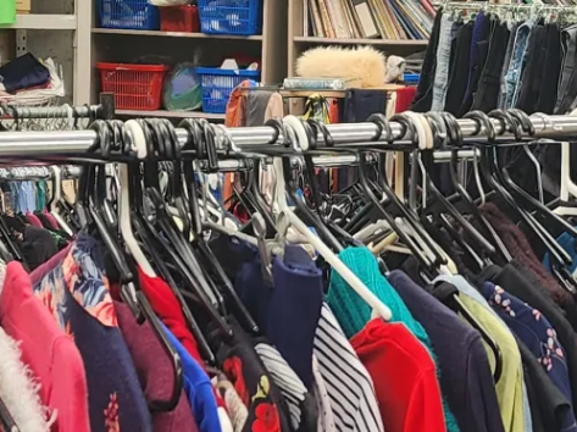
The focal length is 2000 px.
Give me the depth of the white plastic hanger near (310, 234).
~121.3 inches
